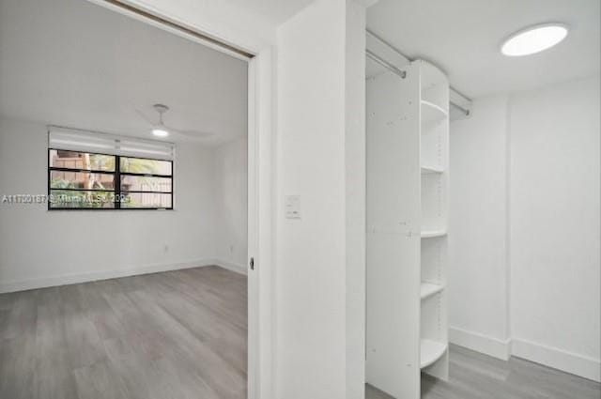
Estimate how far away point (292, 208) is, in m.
1.531
